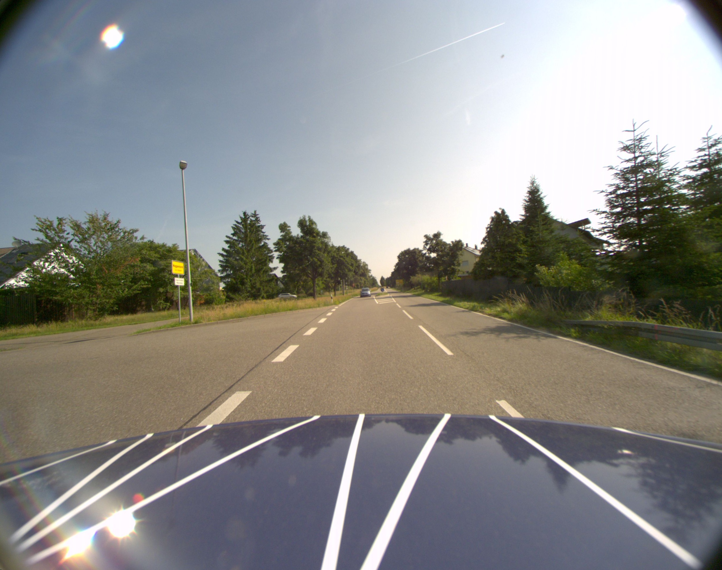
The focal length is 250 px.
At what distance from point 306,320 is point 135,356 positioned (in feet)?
22.7

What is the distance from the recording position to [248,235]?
39.6 meters

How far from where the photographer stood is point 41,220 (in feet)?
52.7

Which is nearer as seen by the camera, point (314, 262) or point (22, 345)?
point (22, 345)

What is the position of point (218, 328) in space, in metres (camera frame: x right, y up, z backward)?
(-6.78, -1.92, -11.95)

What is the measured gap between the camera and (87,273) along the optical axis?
17517 millimetres

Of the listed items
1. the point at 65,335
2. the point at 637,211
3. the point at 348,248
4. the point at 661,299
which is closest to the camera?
the point at 661,299

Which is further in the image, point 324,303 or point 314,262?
point 314,262

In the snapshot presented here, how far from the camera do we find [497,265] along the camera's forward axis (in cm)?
1885

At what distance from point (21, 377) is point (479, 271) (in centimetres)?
2225

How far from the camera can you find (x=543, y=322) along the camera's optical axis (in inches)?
311

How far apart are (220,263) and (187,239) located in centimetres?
3121

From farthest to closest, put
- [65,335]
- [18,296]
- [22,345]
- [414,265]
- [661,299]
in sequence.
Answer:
[414,265] → [18,296] → [65,335] → [22,345] → [661,299]

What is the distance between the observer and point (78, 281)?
1788cm

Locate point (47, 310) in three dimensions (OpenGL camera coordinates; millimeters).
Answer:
(-23158, -1649, -18648)

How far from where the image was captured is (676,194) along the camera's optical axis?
8535 millimetres

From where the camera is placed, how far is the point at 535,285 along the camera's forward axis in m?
14.2

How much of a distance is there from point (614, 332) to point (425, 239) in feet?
105

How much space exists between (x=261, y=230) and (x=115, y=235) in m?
23.6

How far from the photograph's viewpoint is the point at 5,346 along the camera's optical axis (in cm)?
1175

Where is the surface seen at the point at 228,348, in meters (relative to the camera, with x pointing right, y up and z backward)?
(-3.91, -1.78, -7.40)

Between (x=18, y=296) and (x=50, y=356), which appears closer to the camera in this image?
(x=50, y=356)

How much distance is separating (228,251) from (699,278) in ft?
145
